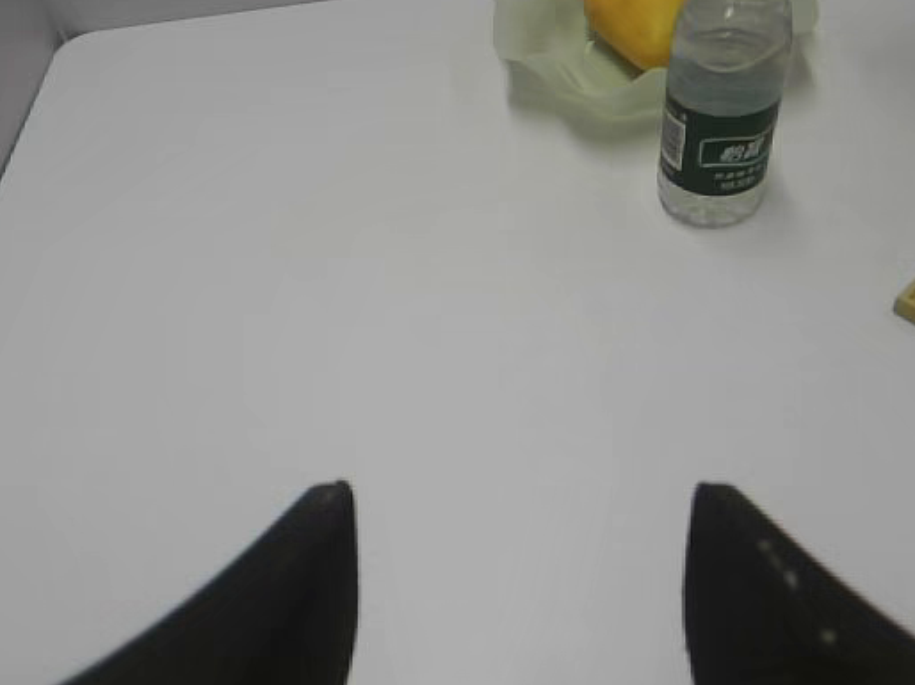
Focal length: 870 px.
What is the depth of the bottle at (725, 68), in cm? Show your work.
Physical size ≈ 5.5 cm
Opposite edges: (669, 59), (784, 79)
Size in pixels = √((784 - 669)² + (79 - 59)²) = 117 px
Distance = focal length · physical size / size in pixels = 870 · 5.5 / 117 = 40.9 cm
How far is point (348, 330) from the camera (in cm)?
46.1
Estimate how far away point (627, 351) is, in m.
0.44
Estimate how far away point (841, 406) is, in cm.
40.5
